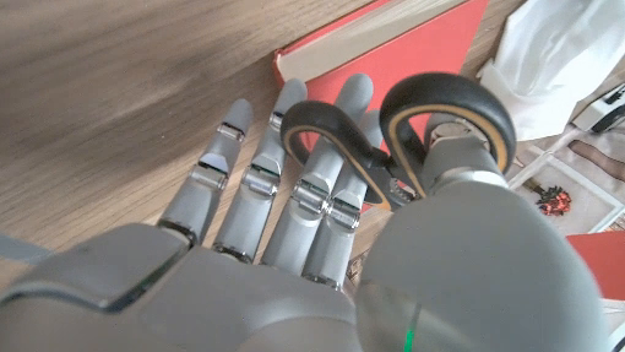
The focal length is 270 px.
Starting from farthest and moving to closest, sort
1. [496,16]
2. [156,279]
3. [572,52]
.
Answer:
1. [572,52]
2. [496,16]
3. [156,279]

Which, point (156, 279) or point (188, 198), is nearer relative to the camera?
point (156, 279)

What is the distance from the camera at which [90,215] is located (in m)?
0.19

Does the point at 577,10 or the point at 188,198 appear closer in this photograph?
the point at 188,198

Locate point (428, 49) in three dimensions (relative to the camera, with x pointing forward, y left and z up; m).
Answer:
(0.211, -0.086, 0.085)

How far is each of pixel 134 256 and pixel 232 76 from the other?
13.8cm

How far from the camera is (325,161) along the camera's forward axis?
0.385 ft

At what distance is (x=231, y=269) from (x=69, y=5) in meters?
0.13

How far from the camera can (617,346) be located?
0.56m

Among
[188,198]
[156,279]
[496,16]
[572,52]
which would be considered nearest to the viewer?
[156,279]

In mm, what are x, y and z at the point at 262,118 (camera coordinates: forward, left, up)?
(217, 39, 41)

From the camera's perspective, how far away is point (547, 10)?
31.0 centimetres

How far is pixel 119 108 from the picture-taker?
15.8cm

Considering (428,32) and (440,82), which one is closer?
(440,82)

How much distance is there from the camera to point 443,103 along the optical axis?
7.5 cm

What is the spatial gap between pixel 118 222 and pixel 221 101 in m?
0.13

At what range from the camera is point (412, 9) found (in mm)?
201

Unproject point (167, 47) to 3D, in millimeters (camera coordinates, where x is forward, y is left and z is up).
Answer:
(150, 77, 63)

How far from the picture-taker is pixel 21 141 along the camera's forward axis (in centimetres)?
14.2

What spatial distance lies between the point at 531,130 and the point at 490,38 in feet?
0.51

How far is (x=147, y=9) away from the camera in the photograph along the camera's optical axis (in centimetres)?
13.5

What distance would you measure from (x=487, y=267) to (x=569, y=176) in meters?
0.97
